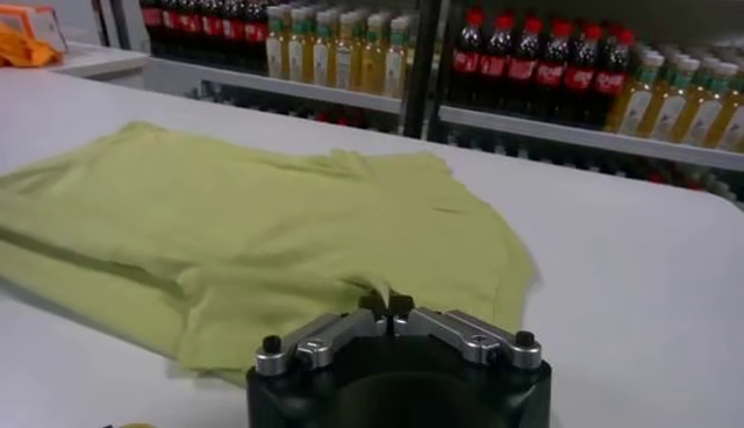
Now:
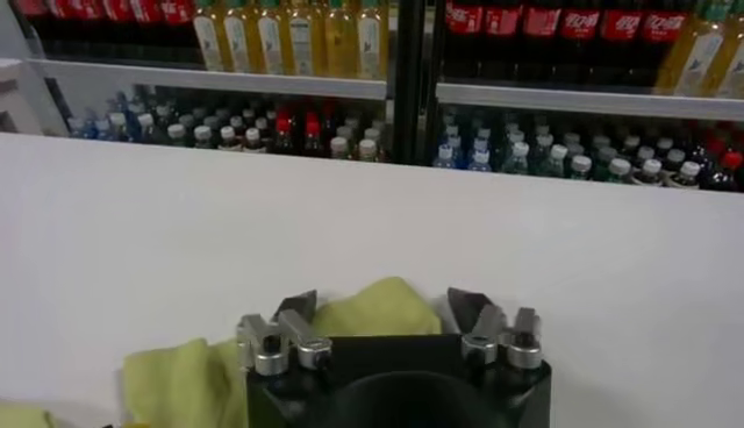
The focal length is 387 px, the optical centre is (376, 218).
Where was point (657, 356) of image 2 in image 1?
[493, 214]
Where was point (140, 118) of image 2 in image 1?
hidden
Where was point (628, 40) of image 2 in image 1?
[583, 89]
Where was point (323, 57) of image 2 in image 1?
[358, 77]
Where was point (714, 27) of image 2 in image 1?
[645, 87]
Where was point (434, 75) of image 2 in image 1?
[437, 99]
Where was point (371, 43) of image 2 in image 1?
[394, 71]
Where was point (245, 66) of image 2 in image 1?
[298, 77]
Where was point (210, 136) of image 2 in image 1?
hidden
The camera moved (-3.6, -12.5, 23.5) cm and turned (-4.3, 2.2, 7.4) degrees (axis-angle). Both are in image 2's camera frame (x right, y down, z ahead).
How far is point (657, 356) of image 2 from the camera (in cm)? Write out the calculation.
Match in image 1: (493, 214)
Lens distortion: small
Without the rotation = (493, 214) rotated by (4.3, -2.2, -7.4) degrees = (474, 171)
Disparity in y = 171 - 356 = -185 px
Pixels from centre = 171 - 218 = -47 px
Depth = (focal length · move down - pixels from centre · move ahead) / disparity = (387 · (-12.5) - (-47) · 23.5) / (-185) = (-4837.5 - (-1104.5)) / (-185) = -3733 / (-185) = 20.2 cm
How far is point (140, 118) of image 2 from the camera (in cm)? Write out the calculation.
Match in image 1: hidden, so can't triangulate
Depth by eye ≈ 99.6 cm
